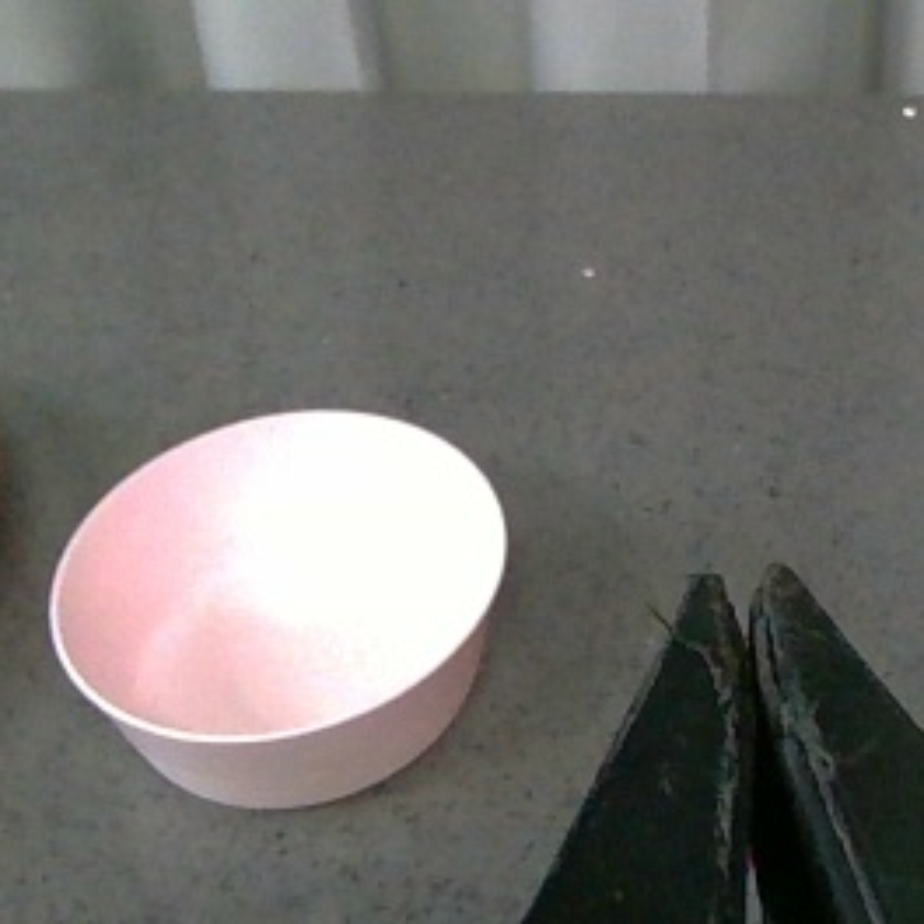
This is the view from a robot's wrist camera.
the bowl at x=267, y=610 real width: 12 centimeters
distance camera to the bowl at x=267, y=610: 42 centimeters
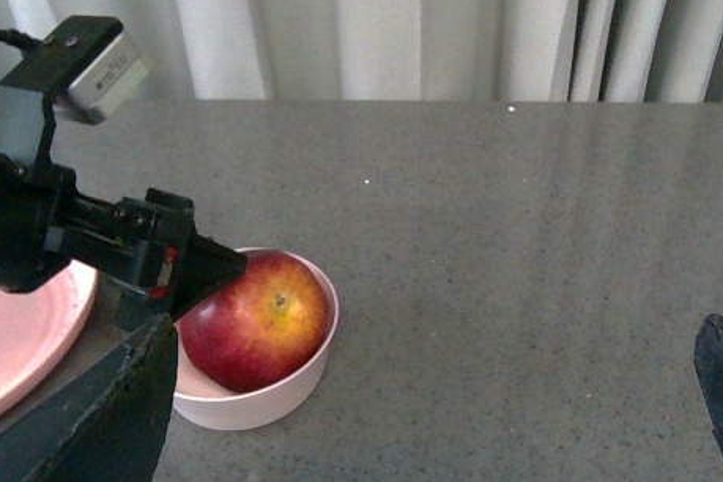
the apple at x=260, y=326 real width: 8 centimeters
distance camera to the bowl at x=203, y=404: 34 centimeters
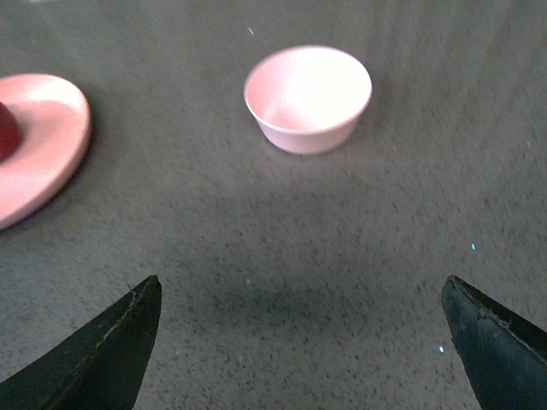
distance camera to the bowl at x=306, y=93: 38 centimeters
